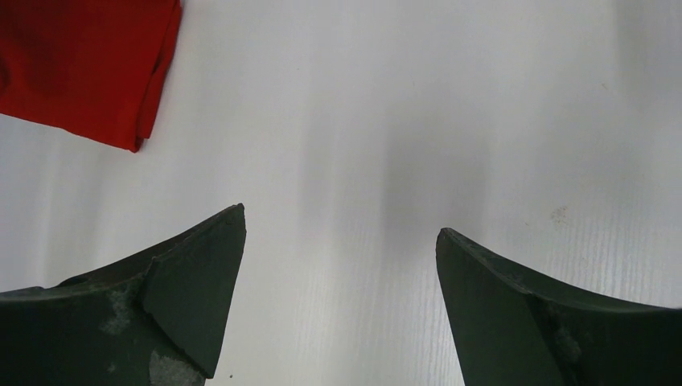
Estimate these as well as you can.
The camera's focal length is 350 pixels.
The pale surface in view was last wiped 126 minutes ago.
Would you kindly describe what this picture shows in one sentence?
A folded red cloth lies at the top left of a mostly bare white surface, with two dark gripper fingers reaching in from the bottom.
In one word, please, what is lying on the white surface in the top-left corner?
Cloth
What distance separates the spot at (88,64) from the camera? (in inches) Round it.
16in
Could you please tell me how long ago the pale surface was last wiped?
It was last wiped 126 minutes ago.
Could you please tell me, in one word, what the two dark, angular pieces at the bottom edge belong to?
Gripper
